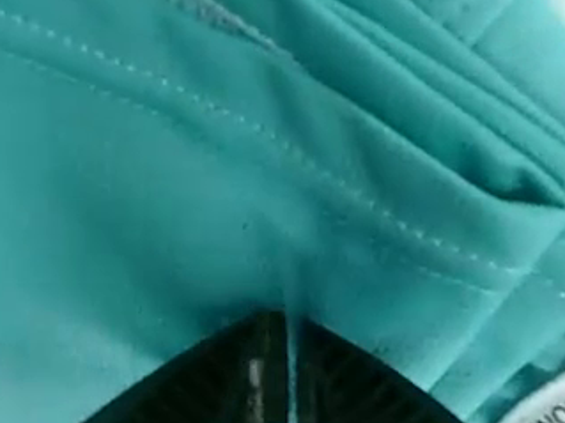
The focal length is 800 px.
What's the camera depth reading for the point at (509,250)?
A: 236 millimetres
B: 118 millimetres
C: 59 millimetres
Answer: B
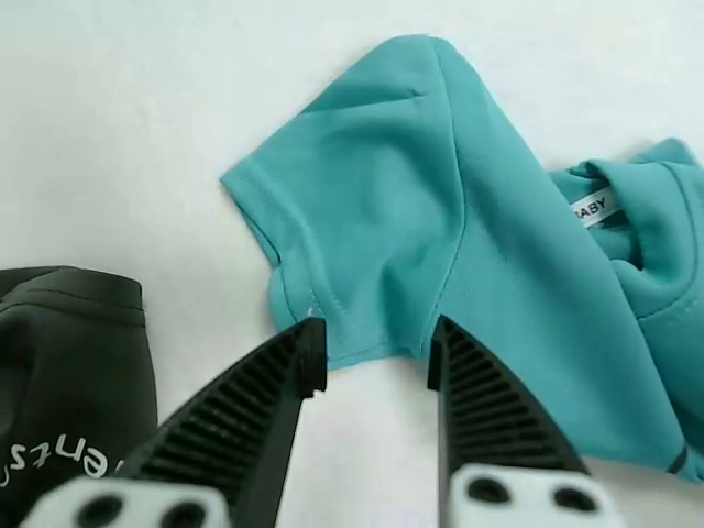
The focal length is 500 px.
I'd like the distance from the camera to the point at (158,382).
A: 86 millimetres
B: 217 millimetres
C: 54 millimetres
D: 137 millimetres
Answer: B
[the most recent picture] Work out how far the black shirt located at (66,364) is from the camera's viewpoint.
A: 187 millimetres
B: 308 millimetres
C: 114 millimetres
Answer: A
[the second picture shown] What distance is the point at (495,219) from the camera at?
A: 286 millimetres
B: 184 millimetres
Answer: B
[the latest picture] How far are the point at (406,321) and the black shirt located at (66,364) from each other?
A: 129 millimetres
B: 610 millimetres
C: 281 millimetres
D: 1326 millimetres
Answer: A
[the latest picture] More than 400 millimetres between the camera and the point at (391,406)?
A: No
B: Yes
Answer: A
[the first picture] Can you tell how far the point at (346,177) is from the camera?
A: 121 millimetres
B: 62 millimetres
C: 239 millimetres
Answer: A
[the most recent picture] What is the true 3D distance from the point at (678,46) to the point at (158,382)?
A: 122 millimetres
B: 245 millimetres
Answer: B
